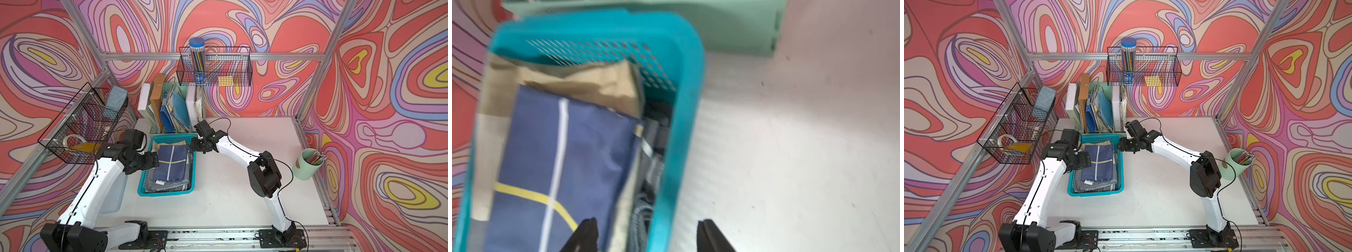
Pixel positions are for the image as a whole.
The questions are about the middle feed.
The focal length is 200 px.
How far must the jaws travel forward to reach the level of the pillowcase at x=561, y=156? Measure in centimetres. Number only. 10.3
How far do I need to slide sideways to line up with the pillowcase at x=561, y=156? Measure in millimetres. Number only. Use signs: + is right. -95
